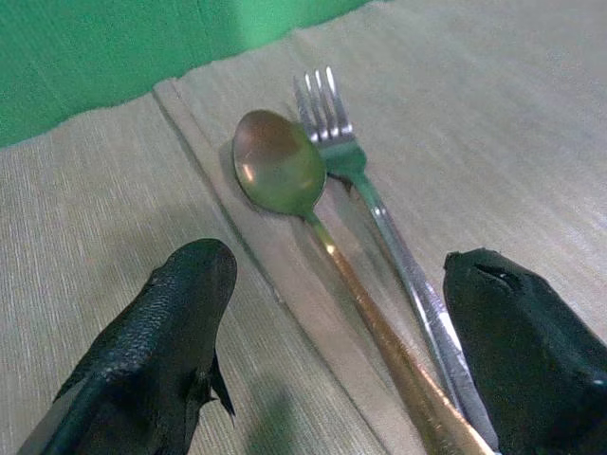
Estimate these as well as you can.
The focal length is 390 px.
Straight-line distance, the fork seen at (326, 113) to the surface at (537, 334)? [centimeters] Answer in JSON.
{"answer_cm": 17.7}
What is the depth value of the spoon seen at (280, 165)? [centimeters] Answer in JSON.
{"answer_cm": 18.8}
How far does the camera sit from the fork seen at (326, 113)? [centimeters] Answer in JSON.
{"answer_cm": 21.9}
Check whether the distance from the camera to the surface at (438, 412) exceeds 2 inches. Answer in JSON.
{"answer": true}
